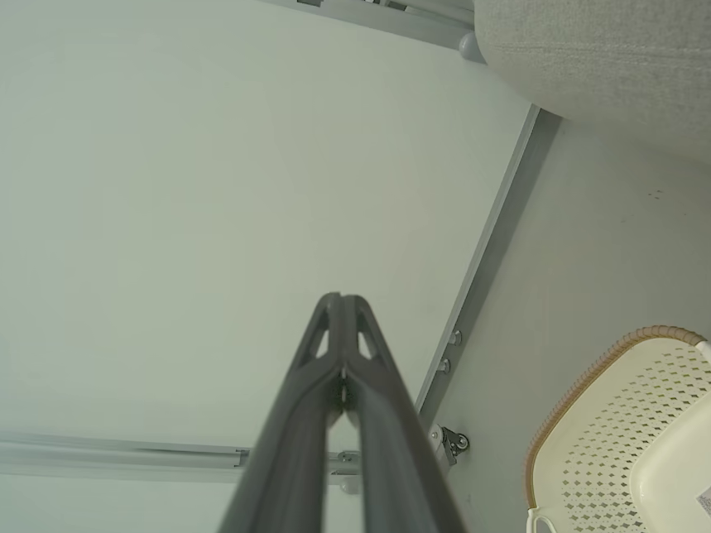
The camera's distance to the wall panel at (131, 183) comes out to 26.4 inches.
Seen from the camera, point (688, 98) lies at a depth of 8.1 inches.
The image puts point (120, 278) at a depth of 29.3 inches.
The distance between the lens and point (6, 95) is 23.0 inches.
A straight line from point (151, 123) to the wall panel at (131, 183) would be 4.3 inches long.
